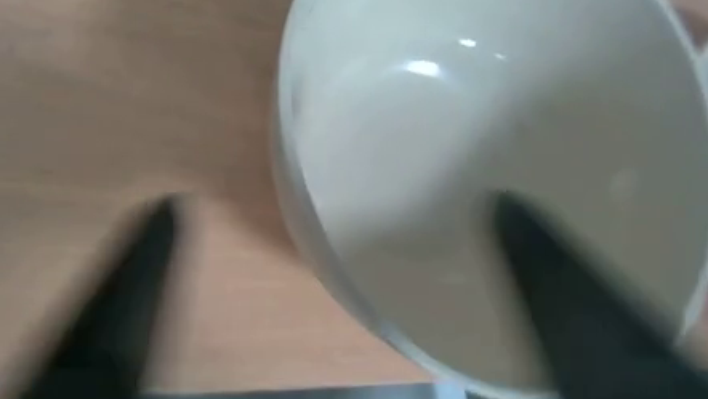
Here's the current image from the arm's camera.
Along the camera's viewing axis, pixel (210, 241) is 0.151 meters out.
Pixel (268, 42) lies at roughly 0.176 meters from the camera.
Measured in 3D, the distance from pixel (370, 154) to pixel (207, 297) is 0.075 meters.
